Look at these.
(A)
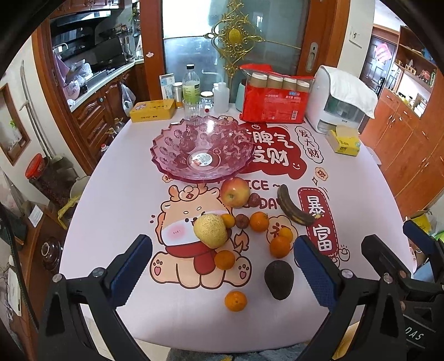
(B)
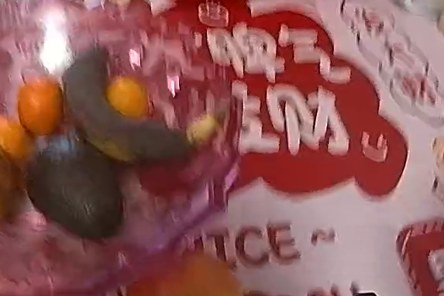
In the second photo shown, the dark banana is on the left.
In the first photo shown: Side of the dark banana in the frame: right.
